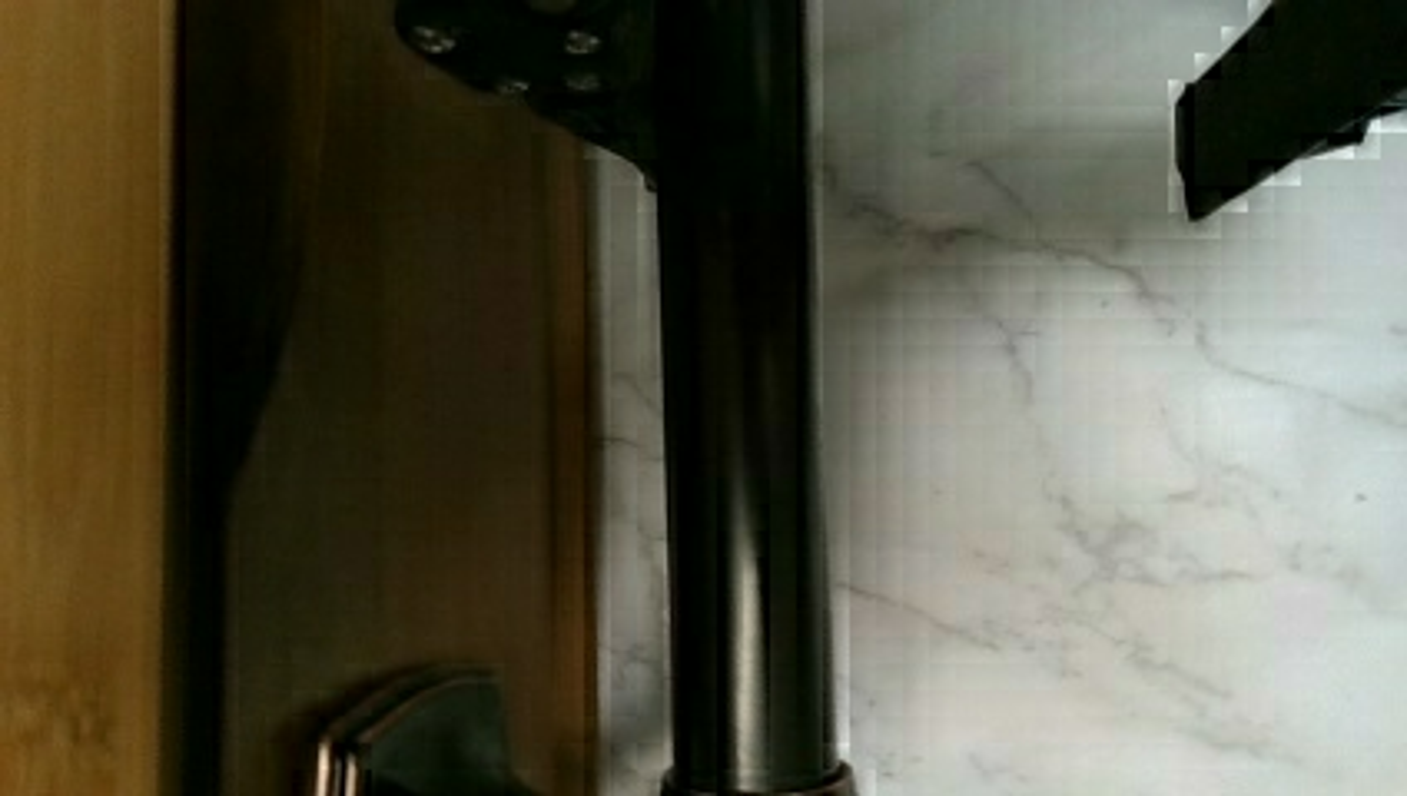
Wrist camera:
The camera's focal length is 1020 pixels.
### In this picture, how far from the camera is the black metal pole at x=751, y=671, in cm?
13 centimeters

